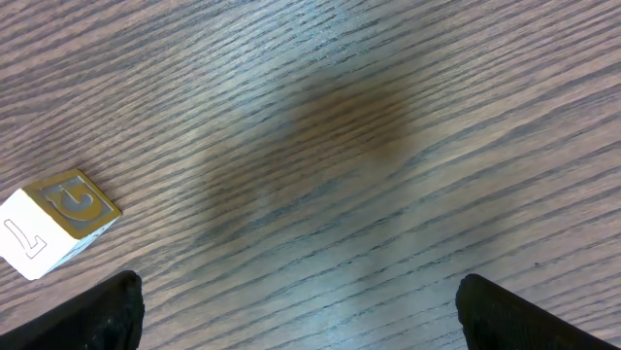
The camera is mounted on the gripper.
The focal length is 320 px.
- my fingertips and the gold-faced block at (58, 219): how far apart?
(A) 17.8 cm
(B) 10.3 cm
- B
